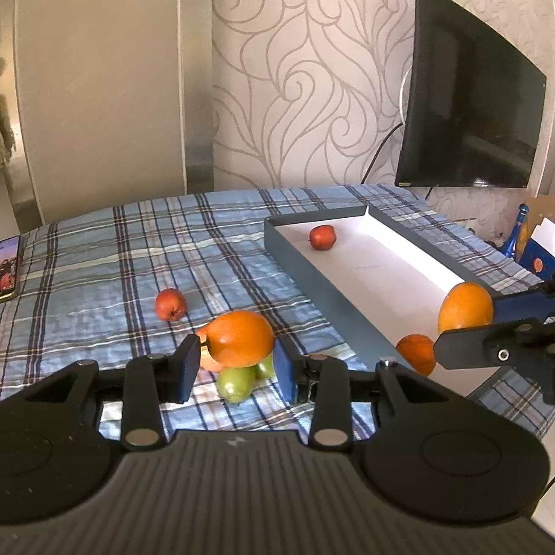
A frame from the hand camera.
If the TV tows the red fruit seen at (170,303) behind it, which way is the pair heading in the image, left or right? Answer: right
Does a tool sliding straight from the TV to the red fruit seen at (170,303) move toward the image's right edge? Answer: no
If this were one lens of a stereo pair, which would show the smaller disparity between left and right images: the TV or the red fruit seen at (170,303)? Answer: the TV
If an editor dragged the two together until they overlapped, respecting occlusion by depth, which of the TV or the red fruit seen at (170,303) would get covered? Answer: the TV
